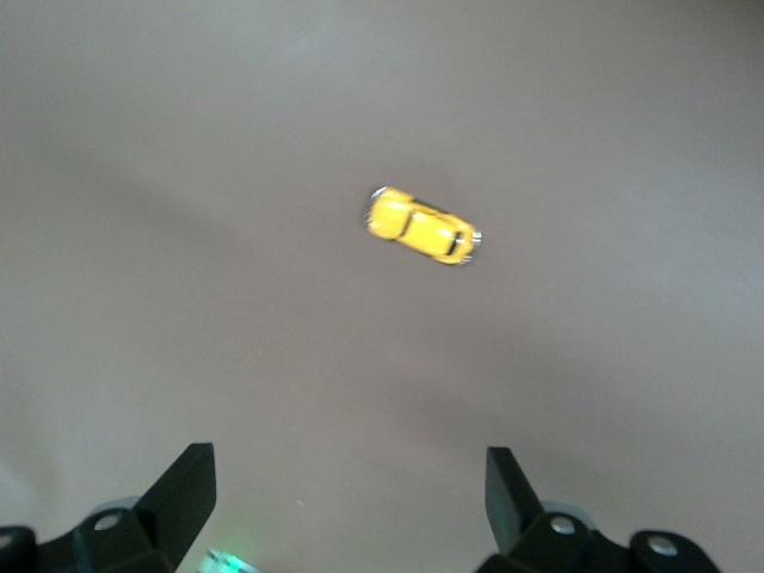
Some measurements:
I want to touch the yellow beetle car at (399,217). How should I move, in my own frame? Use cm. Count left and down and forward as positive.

-2.7, -9.4, +28.6

